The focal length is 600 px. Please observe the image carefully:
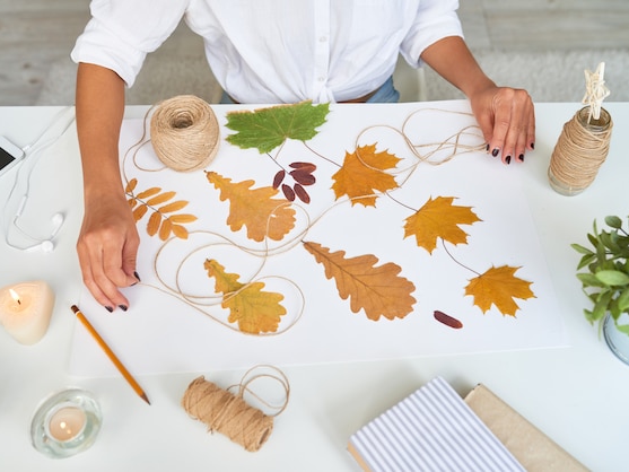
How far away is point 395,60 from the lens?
1.08 meters

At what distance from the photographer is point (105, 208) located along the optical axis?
2.58ft

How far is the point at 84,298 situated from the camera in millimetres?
758

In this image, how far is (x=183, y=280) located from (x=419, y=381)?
0.32 metres

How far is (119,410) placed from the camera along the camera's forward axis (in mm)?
678

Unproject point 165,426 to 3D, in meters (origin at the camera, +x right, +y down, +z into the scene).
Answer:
(-0.17, 0.21, 0.67)

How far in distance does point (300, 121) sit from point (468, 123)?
9.9 inches

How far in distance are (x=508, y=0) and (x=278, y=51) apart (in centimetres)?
143

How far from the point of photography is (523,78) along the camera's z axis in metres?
1.86

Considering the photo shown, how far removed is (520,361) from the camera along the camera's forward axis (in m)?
0.70

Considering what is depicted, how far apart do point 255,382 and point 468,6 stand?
177cm

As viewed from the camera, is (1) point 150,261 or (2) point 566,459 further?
(1) point 150,261

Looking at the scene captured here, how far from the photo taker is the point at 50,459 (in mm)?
647

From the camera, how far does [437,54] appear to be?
1.01m

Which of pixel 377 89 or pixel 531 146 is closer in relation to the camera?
pixel 531 146

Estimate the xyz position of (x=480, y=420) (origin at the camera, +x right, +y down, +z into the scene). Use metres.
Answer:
(0.17, 0.19, 0.64)

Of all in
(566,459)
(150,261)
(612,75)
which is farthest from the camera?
(612,75)

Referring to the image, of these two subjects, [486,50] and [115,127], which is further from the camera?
[486,50]

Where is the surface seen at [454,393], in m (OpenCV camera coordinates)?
(0.15, 0.17, 0.65)

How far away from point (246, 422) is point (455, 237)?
1.17 ft

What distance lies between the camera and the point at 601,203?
825mm

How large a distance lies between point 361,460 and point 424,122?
1.68 feet

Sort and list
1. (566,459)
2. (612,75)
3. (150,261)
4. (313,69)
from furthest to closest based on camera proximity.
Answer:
(612,75), (313,69), (150,261), (566,459)
